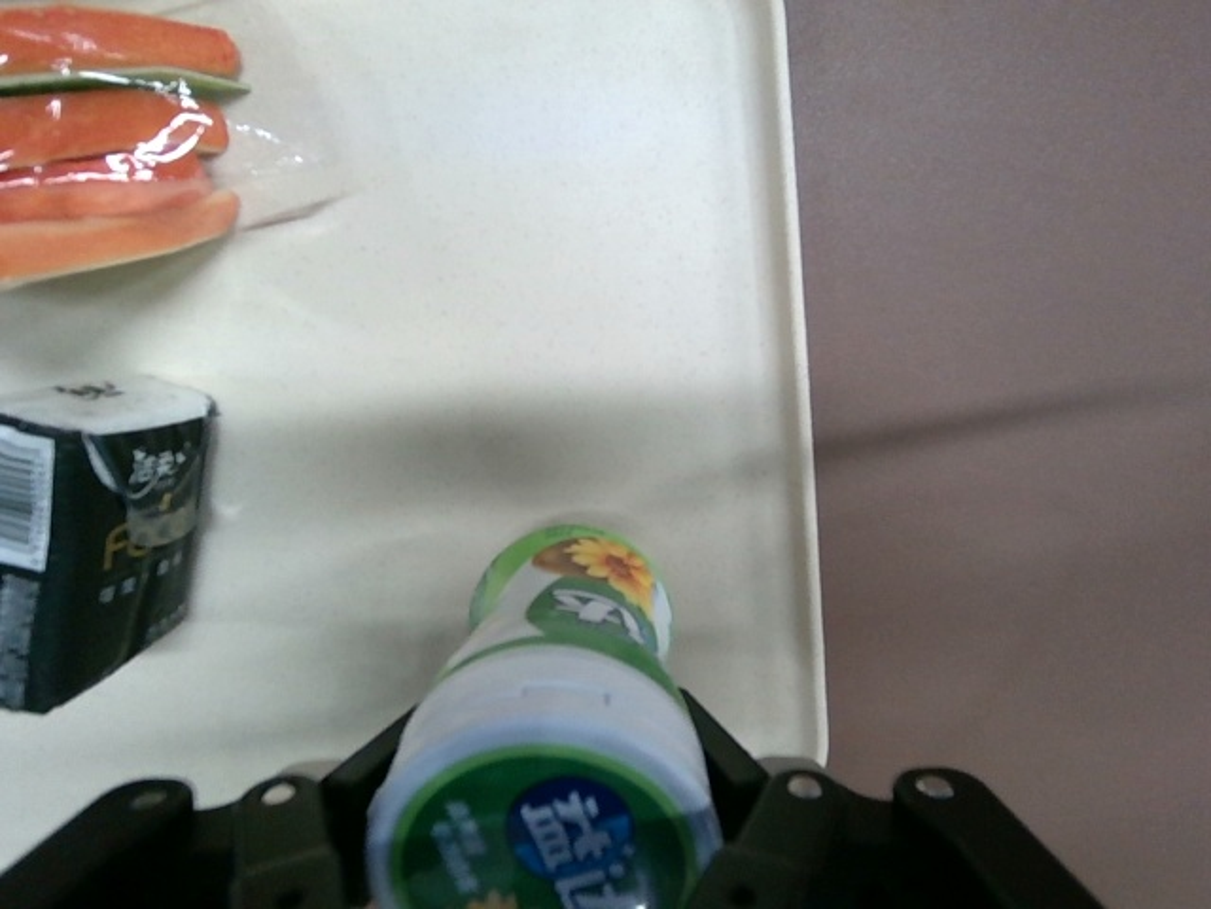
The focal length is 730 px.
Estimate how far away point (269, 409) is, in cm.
20.8
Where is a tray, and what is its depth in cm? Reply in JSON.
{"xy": [568, 285], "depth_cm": 20.0}
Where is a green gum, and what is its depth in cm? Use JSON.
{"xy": [561, 728], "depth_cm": 9.8}
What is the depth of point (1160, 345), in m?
0.204
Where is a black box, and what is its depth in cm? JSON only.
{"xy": [95, 542], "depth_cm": 16.8}
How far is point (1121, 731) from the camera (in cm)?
23.1
